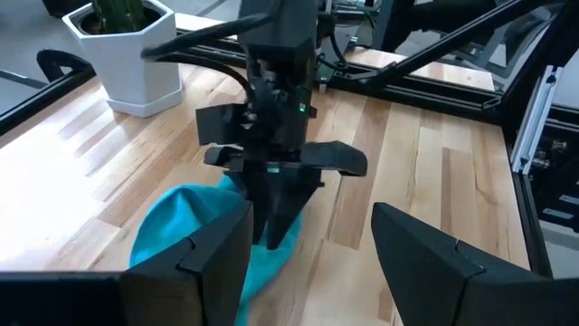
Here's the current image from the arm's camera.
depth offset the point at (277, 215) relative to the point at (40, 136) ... -6.8 inches.
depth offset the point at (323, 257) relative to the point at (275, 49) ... 4.7 inches.
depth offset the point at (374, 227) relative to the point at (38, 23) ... -94.4 inches.
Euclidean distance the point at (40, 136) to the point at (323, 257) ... 17.6 inches.
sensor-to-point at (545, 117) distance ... 15.2 inches.
